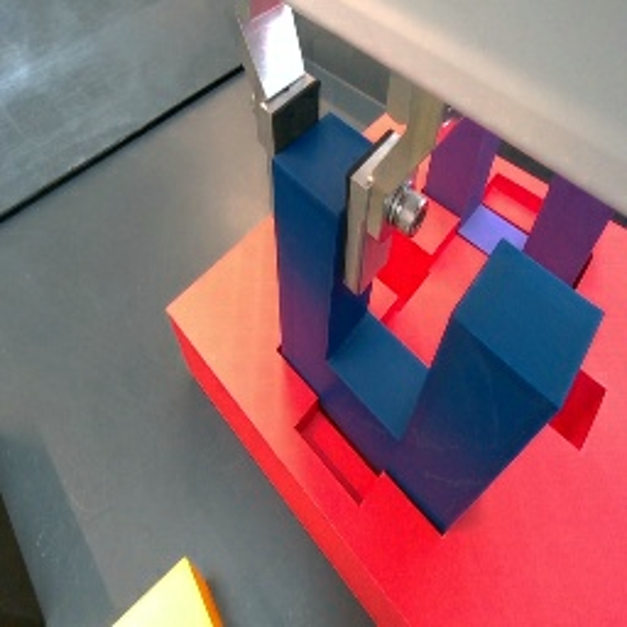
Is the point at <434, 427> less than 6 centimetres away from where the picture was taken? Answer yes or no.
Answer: no
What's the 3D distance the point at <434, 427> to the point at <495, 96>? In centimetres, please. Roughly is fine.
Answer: roughly 10 centimetres
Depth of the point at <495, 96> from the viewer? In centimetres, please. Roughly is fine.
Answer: roughly 6 centimetres
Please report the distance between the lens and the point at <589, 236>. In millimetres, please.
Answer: roughly 199 millimetres
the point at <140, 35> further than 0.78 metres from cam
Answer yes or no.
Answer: no
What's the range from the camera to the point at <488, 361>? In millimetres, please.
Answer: roughly 106 millimetres
